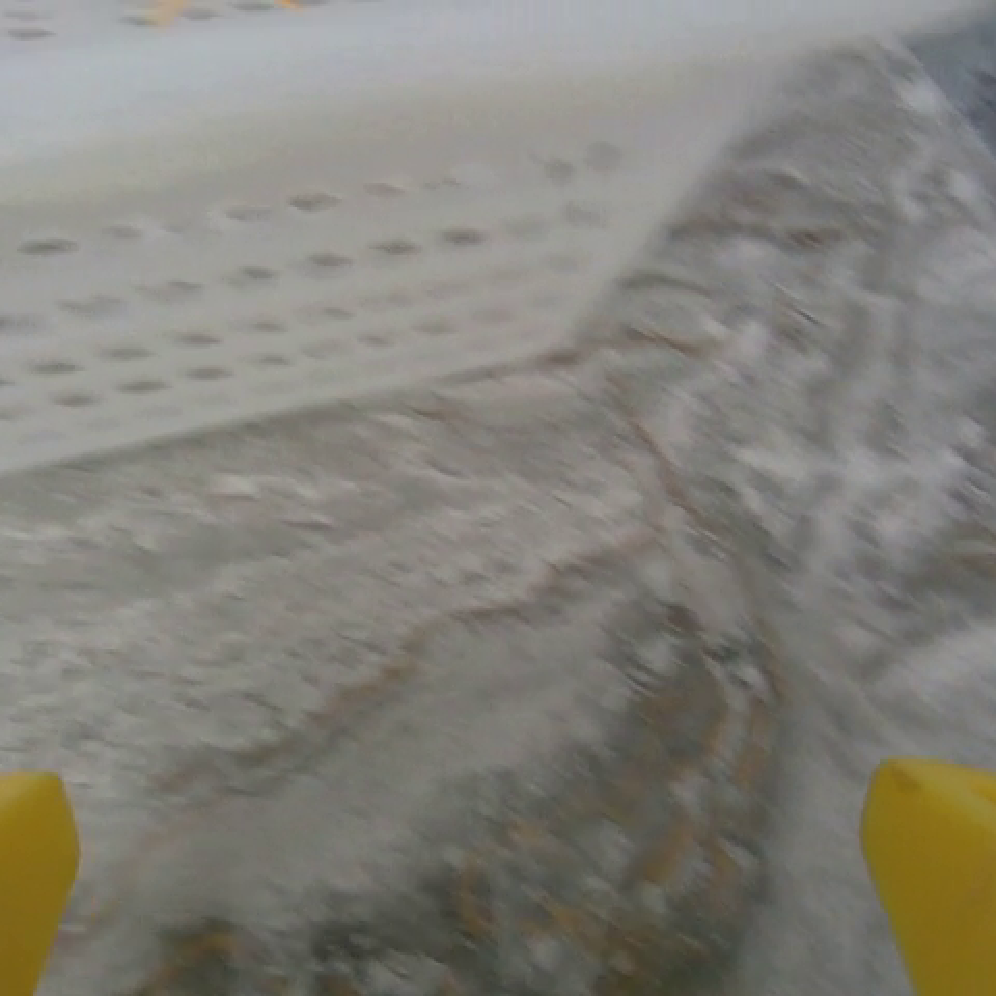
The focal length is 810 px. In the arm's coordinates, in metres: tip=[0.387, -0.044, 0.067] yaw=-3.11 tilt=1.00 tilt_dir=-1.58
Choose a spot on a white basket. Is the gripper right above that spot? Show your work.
White basket: at (90, 229)
Going straight down, the gripper lands at: (452, 867)
Error right in the picture ≈ -0.043 m
Error up in the picture ≈ 0.054 m
Picture right, in the arm's axes = (cos(yaw), sin(yaw)) = (cos(-3.11), sin(-3.11)) = (-1.000, -0.032)
Picture up, in the arm's axes = (-sin(yaw), cos(yaw)) = (0.032, -1.000)
Move = error right × picture right + error up × picture up = -0.043 × (-1.000, -0.032) + 0.054 × (0.032, -1.000) = (0.045, -0.053) m
Target = tip + move = (0.387, -0.044) + (0.045, -0.053) = (0.432, -0.097) m
Distance to move = √(0.045² + (-0.053)²) = 0.070 m
Lined up (within 0.02 m)? 0.070 ≥ 0.02, so no
